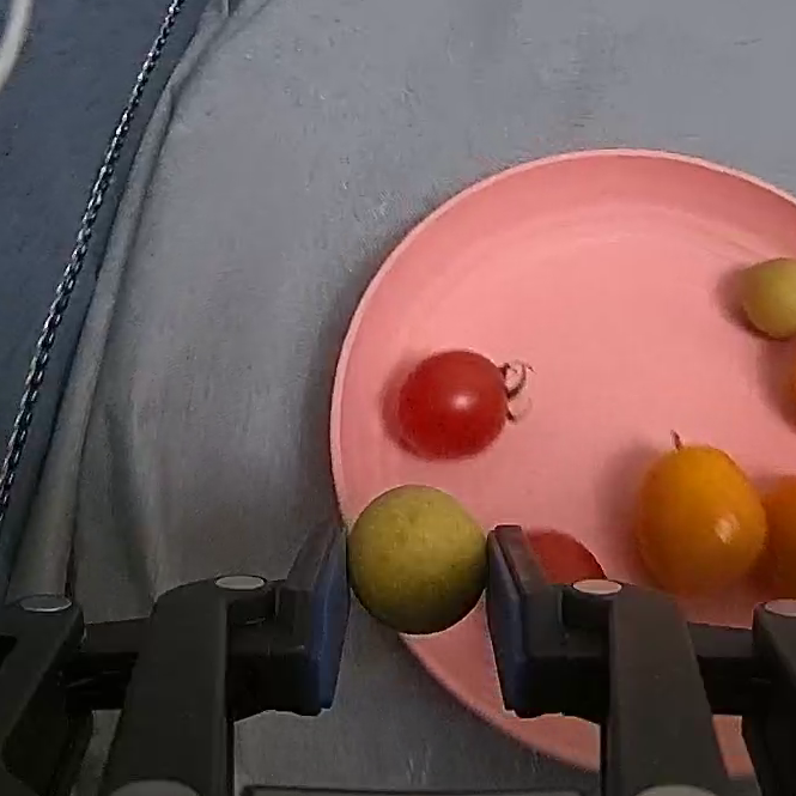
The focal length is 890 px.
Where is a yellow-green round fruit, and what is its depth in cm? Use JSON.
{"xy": [781, 293], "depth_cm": 27.0}
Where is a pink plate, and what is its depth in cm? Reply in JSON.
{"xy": [588, 267], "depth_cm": 28.4}
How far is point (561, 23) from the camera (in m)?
0.353
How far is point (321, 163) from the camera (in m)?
0.293
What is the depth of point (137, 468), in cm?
22.5
